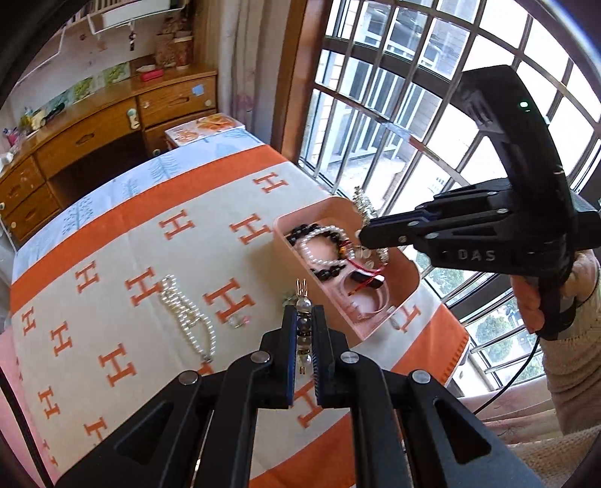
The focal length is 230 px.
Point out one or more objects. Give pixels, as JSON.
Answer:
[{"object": "barred window", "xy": [394, 113]}]

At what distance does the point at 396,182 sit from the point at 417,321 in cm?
50.8

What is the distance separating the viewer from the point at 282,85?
67.8 cm

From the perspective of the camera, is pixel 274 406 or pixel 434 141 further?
pixel 434 141

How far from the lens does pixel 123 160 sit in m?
0.703

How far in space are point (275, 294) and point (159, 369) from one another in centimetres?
17.0

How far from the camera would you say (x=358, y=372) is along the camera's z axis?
0.069 metres

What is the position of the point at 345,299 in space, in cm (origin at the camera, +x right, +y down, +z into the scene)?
(5.5, 5.3, 26.8)

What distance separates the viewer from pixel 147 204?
1.065ft

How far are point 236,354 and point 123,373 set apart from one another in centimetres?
14.8

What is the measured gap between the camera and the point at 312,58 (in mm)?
592

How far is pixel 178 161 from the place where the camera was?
1.306 feet

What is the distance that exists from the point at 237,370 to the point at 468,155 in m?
0.618

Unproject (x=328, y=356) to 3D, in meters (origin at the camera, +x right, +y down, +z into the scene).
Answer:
(0.011, 0.038, 0.081)

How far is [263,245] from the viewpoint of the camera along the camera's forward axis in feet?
1.038

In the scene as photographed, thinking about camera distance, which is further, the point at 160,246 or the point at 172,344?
the point at 160,246

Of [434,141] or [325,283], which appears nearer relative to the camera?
[325,283]

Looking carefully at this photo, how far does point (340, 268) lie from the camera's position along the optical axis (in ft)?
0.981
